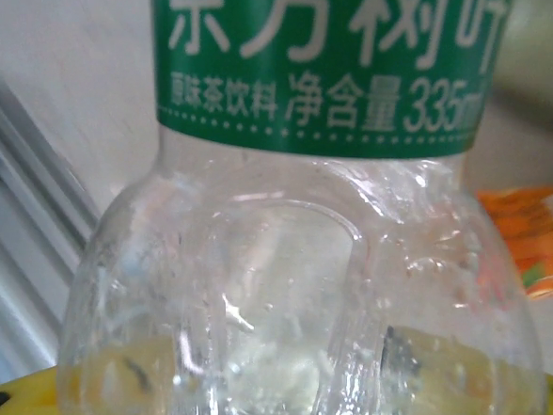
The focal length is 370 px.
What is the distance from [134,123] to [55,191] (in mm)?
74

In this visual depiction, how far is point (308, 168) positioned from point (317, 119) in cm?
3.3

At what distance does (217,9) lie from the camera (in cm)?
23.4

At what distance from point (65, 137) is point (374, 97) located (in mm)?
212

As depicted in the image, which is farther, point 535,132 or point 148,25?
point 148,25

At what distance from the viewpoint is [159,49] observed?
24.5 centimetres

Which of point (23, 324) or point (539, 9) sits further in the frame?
point (23, 324)

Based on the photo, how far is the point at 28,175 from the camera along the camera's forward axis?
10.06 inches

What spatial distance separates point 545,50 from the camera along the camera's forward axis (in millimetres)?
174

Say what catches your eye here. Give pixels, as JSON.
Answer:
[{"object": "green-label bottle", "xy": [303, 295]}]

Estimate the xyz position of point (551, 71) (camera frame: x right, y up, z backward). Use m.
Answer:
(0.133, 0.066, -0.180)

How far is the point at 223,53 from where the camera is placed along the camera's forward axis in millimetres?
236

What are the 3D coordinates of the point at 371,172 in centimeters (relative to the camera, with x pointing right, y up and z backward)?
(6.4, 2.4, -25.1)

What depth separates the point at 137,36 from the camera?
251 mm

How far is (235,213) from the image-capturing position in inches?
9.67

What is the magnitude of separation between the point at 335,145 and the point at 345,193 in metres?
0.033

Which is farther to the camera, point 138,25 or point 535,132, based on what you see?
point 138,25

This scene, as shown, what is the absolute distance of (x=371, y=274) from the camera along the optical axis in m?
0.237
